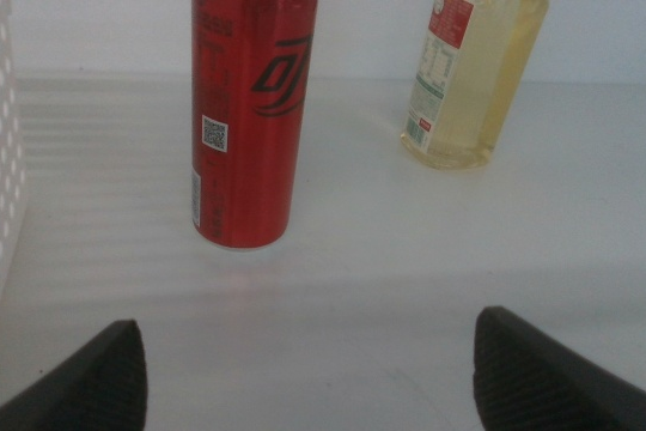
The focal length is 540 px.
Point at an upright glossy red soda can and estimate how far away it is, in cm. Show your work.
Location: (250, 120)
Edges: (193, 124), (300, 124)
Span in the image = 300 − 193 = 107 px
Real span ≈ 5.3 cm
Distance from the camera = focal length × real span / span in the image = 540 × 5.3 / 107 = 26.7 cm
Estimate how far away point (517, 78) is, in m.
0.378
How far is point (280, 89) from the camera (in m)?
0.243
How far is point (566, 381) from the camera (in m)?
0.085
